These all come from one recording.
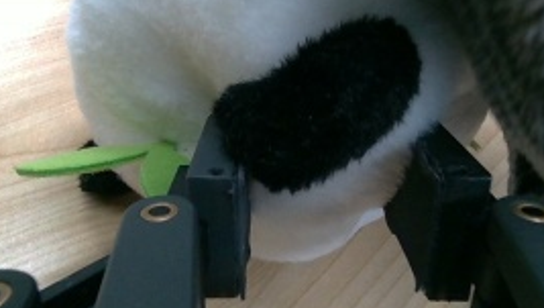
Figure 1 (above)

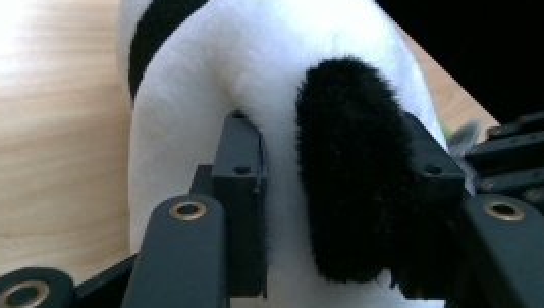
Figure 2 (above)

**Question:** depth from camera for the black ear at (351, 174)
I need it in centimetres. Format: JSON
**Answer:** {"value_cm": 8.6}

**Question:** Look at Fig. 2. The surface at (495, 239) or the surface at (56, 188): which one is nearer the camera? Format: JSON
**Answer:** {"value": "surface at (495, 239)"}

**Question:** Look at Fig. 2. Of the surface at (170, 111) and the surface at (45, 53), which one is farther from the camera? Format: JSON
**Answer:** {"value": "surface at (45, 53)"}

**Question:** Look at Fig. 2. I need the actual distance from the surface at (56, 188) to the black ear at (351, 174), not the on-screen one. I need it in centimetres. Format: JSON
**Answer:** {"value_cm": 18.8}

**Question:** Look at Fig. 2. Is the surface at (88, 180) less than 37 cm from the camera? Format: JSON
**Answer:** {"value": true}

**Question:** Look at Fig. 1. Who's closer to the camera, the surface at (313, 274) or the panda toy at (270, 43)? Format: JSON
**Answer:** {"value": "panda toy at (270, 43)"}

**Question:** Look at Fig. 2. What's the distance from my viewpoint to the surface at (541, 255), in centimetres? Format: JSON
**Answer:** {"value_cm": 6.3}

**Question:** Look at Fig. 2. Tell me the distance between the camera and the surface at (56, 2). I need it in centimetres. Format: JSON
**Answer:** {"value_cm": 31.4}

